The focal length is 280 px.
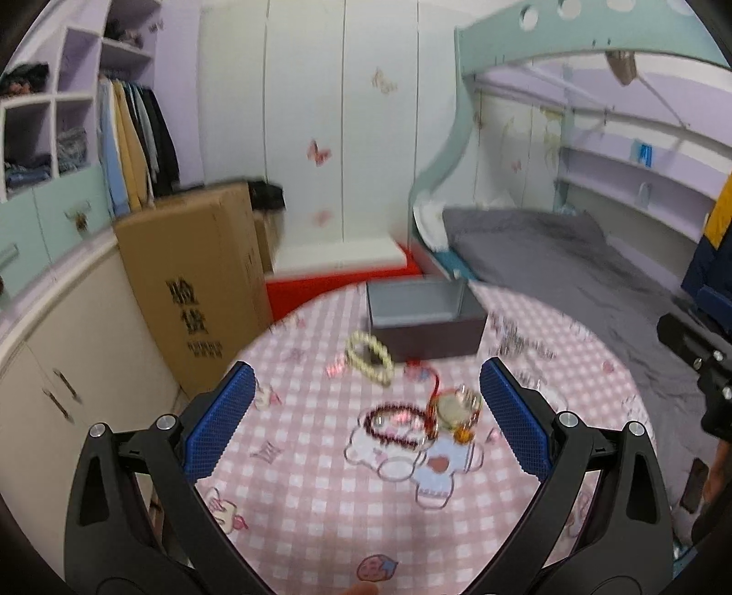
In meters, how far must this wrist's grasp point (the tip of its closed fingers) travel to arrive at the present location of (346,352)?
0.24

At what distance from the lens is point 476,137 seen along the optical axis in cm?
140.6

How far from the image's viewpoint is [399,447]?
0.790 feet

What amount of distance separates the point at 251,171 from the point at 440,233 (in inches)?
40.09

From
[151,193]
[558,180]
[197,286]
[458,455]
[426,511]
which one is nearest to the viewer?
[426,511]

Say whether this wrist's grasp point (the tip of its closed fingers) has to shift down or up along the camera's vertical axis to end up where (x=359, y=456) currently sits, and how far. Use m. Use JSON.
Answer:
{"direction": "down", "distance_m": 0.130}

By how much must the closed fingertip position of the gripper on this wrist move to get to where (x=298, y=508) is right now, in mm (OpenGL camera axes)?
(-60, -160, -50)

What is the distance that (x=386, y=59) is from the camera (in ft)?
3.71

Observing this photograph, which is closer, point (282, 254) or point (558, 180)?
point (282, 254)

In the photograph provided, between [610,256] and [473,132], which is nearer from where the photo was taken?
[610,256]

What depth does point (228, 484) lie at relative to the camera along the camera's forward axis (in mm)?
191

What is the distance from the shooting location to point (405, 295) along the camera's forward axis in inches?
15.78

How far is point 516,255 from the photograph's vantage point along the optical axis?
108.2 cm

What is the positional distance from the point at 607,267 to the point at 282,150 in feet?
5.55

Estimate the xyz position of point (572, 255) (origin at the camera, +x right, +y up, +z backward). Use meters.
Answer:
(0.960, 0.125, -1.077)

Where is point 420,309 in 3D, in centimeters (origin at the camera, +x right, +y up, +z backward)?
(7.8, -4.0, -41.6)

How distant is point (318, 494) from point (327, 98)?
1.50 m

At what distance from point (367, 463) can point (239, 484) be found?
0.12 metres

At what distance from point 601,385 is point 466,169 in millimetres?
1489

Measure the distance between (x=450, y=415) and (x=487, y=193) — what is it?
1.63 metres

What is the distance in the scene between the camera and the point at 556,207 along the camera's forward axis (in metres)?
1.70

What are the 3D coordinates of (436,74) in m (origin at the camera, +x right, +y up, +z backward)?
(0.369, 1.124, -1.198)

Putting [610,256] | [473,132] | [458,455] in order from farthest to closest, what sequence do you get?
[473,132]
[610,256]
[458,455]

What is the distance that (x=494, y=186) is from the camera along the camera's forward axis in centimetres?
157.6

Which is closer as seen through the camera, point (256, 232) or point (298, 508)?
point (298, 508)

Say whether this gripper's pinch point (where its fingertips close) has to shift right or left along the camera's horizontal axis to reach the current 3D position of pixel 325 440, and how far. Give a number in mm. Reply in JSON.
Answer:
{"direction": "left", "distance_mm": 42}

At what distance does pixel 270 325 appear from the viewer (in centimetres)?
114.1
